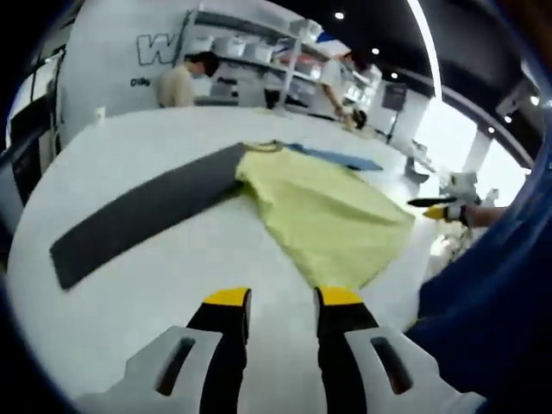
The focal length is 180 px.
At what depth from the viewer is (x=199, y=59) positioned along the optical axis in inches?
37.06

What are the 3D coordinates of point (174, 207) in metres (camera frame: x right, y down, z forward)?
(-0.146, 0.001, 0.224)

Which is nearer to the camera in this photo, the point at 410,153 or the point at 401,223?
the point at 401,223

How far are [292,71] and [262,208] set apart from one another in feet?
8.79

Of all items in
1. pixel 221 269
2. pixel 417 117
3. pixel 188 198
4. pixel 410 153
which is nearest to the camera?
pixel 221 269

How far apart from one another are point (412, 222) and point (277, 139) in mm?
487

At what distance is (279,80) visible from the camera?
2.64m

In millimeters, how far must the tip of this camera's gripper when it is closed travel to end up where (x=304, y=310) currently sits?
70

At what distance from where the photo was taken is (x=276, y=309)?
15.7 centimetres

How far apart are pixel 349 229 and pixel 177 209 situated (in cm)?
26.3

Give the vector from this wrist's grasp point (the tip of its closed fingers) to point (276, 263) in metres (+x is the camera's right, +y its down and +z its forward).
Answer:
(-0.002, 0.014, 0.078)

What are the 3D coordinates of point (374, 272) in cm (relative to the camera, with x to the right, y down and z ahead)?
(13.2, 9.1, 22.1)

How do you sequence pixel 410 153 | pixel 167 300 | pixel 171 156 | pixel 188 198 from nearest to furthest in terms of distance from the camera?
1. pixel 167 300
2. pixel 188 198
3. pixel 171 156
4. pixel 410 153

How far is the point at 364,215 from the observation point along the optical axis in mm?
319

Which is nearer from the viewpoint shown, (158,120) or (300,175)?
(300,175)

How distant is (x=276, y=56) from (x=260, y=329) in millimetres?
3504

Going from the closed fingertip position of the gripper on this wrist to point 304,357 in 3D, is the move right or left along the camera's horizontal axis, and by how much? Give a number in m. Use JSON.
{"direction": "right", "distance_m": 0.024}

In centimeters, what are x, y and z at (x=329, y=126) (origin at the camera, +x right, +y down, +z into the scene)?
(37.3, -60.4, 125.2)

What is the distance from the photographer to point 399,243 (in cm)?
28.9

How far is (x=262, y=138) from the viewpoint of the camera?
22.30 inches

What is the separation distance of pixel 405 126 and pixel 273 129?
5.48 metres

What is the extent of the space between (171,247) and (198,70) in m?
1.44

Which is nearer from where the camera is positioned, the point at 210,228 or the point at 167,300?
the point at 167,300

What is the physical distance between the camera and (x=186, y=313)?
0.13m

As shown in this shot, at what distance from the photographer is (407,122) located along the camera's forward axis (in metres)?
4.06

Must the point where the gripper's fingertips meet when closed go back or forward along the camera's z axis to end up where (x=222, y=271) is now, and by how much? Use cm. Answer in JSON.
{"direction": "forward", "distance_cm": 5.2}

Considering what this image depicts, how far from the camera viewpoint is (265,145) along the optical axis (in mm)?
497
